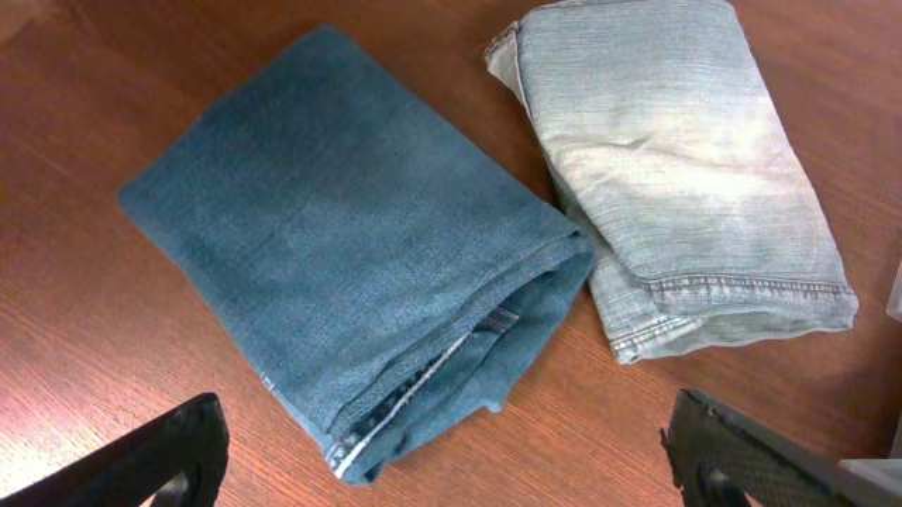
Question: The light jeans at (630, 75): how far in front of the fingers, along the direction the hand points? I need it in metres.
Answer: The forward offset of the light jeans at (630, 75) from the gripper's fingertips along the tool axis is 0.25 m.

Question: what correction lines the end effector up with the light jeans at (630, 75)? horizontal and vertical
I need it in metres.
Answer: To aim the arm at the light jeans at (630, 75), jog it 0.12 m to the right and 0.05 m up.

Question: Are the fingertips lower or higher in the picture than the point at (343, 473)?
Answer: In the picture, the fingertips appear higher than the point at (343, 473).

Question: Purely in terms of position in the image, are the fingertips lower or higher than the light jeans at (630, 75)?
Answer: The fingertips are lower in the image.

